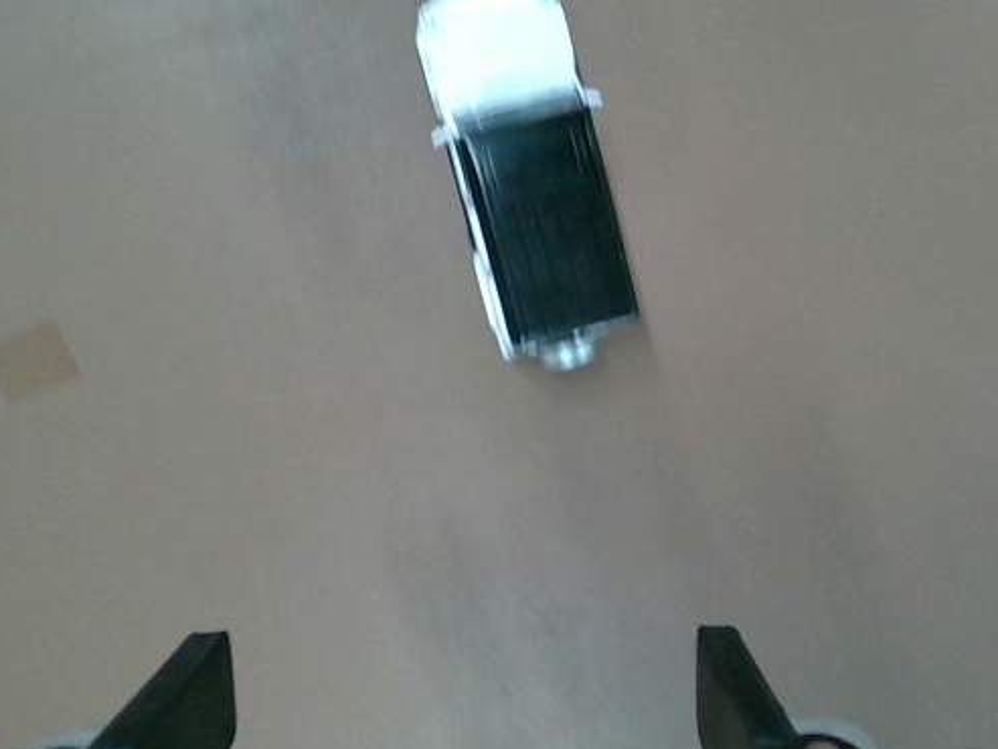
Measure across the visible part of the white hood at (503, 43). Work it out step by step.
Actual span ≈ 5.1 cm
Edge pixels: (424, 65), (567, 27)
Span in pixels = √((567 - 424)² + (65 - 27)²) = 148 px
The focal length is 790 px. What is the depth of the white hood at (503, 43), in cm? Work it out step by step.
Depth = focal length × actual span / span in pixels = 790 × 5.1 / 148 = 27.2 cm
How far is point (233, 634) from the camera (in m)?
0.307
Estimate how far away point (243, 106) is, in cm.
28.3
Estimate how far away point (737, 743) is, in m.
0.119
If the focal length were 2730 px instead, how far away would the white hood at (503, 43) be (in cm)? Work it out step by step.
Depth = focal length × actual span / span in pixels = 2730 × 5.1 / 148 = 94.1 cm
